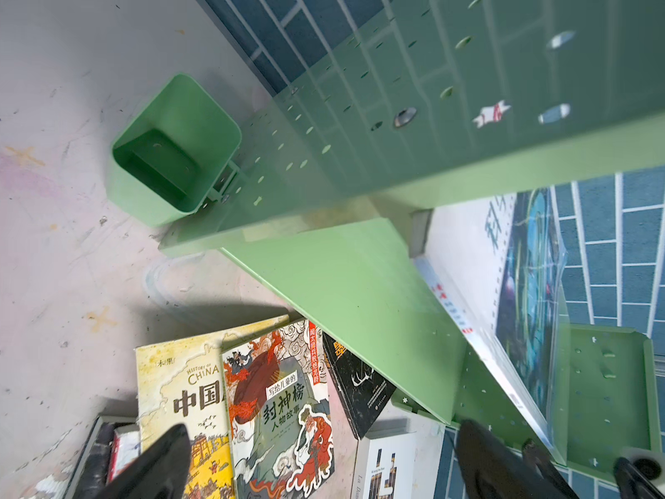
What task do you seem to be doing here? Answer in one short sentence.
You seem to be arranging books on a green shelf.
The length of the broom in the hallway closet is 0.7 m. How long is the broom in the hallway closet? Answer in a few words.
0.7 m
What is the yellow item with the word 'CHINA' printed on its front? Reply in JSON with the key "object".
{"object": "book"}
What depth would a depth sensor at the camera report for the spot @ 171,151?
Looks like 0.286 m.
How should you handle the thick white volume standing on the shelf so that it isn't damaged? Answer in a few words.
Grip it firmly without bending its cover.
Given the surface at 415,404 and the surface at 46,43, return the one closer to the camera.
The surface at 46,43, by the look of it.
